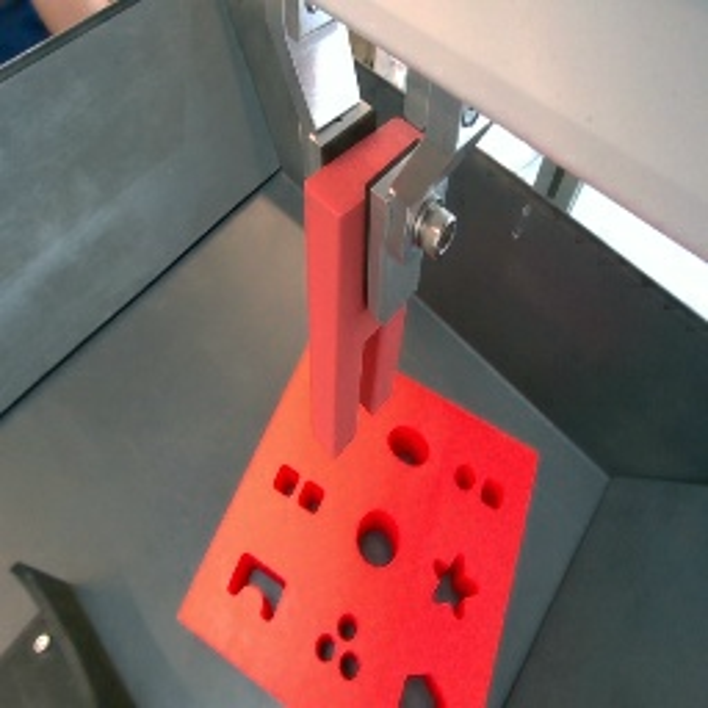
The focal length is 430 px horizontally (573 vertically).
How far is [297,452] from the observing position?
1.280 feet

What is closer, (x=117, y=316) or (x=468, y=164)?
(x=468, y=164)

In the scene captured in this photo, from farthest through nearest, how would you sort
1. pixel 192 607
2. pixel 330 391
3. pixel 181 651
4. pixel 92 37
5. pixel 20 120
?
pixel 92 37 > pixel 20 120 > pixel 181 651 > pixel 192 607 > pixel 330 391

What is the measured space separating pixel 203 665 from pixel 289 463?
0.15 m

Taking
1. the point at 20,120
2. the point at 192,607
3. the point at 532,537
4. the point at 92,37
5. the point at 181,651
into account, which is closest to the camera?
the point at 192,607

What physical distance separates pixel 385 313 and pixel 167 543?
0.35 metres

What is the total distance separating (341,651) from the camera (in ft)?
1.08

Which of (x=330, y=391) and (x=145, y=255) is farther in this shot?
(x=145, y=255)

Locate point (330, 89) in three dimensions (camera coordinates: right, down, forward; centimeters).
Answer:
(-0.5, -5.9, 12.9)

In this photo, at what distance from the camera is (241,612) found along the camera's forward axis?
33.8 cm

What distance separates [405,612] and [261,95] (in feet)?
1.64

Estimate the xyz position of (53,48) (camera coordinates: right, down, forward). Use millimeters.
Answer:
(-316, -248, 463)

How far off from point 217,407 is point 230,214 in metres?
0.21

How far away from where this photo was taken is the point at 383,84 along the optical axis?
44.4 cm

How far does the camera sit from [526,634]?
14.84 inches

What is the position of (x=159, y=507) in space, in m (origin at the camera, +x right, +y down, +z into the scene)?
(-0.183, 0.113, 0.419)

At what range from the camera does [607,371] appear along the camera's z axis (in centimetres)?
39.5

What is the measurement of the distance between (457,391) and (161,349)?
33.3 centimetres

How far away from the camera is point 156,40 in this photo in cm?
51.2

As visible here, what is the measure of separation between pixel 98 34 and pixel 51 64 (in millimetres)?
57

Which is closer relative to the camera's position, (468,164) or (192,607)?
(192,607)

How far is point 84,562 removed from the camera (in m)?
0.40

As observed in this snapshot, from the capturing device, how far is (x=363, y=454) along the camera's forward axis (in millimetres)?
389
